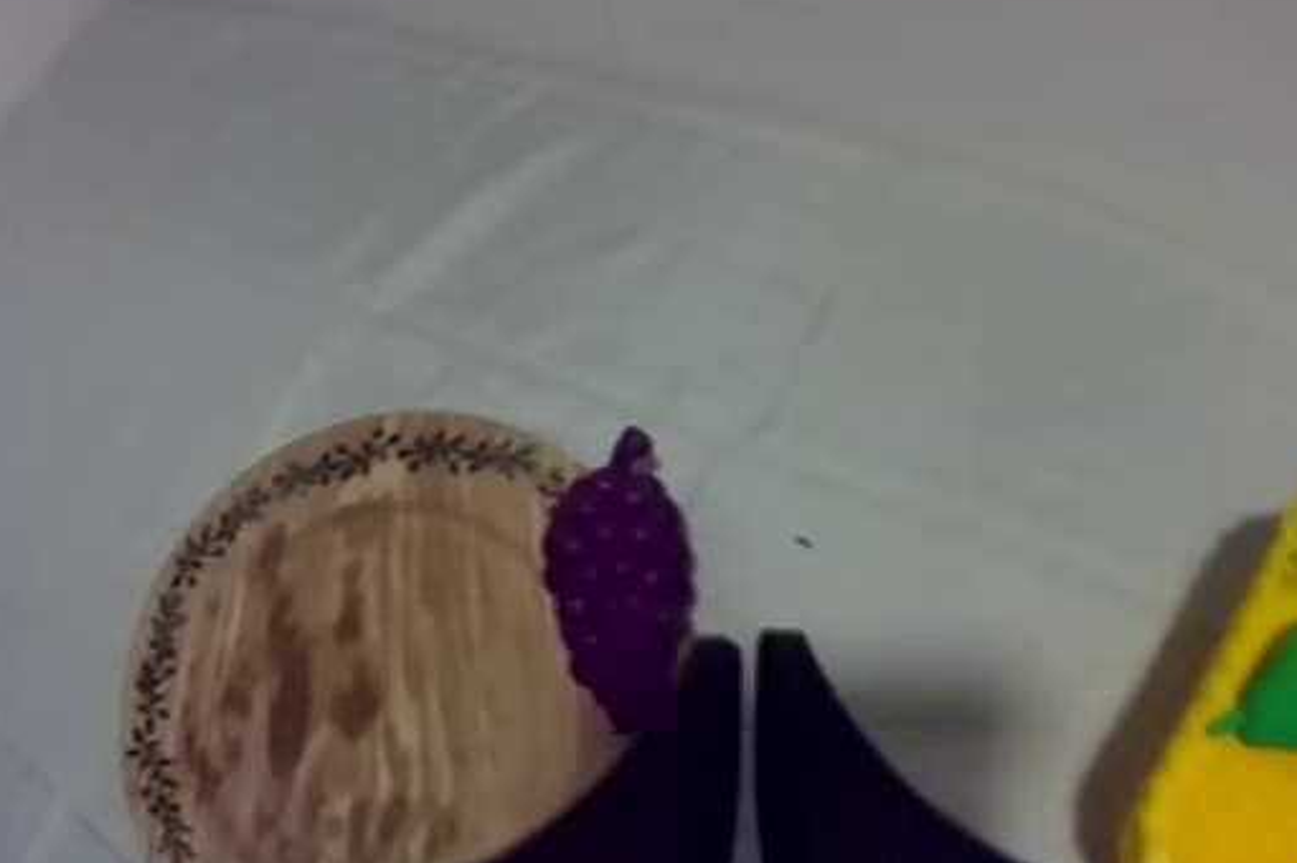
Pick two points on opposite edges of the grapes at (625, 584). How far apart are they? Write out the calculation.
Actual span ~ 6.0 cm
Opposite edges: (557, 606), (695, 562)
Span in pixels = sqrt((695 - 557)**2 + (606 - 562)**2) = 145 px
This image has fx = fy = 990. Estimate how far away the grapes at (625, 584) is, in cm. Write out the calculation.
Distance from the camera = focal length * actual span / span in pixels = 990 * 6.0 / 145 = 41.0 cm
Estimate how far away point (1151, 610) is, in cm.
43.6
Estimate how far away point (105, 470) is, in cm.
48.0
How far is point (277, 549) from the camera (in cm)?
45.6
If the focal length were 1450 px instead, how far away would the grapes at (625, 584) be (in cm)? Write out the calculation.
Distance from the camera = focal length * actual span / span in pixels = 1450 * 6.0 / 145 = 60.0 cm
